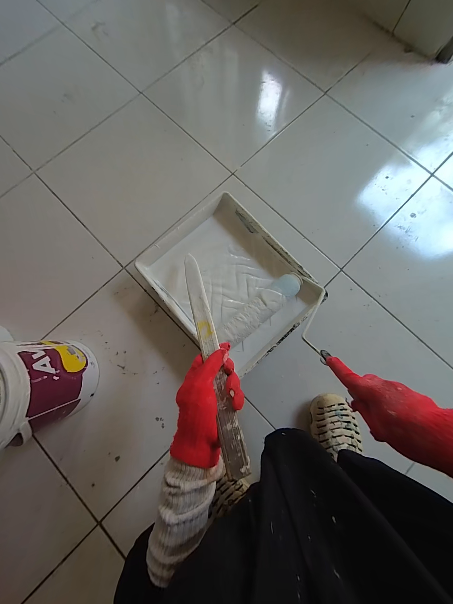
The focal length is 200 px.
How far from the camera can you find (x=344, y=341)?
0.494m

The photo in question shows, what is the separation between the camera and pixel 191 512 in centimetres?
23.2

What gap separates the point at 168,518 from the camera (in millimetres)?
226

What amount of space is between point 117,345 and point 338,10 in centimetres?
123.9

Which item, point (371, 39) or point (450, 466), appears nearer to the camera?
point (450, 466)

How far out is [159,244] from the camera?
46.8 centimetres

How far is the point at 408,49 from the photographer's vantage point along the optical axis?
64.8 cm

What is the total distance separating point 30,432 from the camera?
12.82 inches

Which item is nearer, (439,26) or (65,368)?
(65,368)

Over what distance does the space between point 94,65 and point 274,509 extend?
3.872 feet

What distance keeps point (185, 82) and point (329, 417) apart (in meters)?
0.965

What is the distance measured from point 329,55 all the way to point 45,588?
5.802 ft

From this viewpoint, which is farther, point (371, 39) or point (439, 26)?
point (371, 39)

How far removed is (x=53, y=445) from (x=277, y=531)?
513mm

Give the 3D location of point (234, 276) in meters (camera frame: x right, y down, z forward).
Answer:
(0.018, -0.062, 0.492)

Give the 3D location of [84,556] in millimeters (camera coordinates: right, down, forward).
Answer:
(-362, 648, 516)

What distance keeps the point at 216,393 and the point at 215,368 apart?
0.031m

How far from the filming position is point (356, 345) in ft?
1.619

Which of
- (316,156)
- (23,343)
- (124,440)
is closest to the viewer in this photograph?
(23,343)

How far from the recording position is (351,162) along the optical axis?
2.035 ft

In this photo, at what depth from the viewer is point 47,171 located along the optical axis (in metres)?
0.585

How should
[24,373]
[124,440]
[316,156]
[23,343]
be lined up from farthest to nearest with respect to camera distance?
1. [316,156]
2. [124,440]
3. [23,343]
4. [24,373]

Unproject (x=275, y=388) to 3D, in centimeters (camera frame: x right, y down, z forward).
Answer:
(11.4, 20.4, 47.7)
